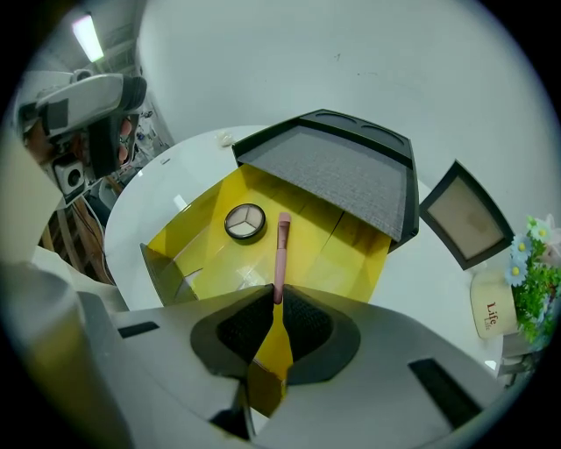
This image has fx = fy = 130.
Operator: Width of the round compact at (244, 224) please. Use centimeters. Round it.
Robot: 5 centimeters.
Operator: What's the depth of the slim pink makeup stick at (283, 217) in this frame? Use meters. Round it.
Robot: 0.16 meters.
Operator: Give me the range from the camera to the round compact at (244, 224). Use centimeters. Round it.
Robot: 15 centimeters.
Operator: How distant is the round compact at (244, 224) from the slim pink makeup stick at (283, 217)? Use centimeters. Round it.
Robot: 5 centimeters.
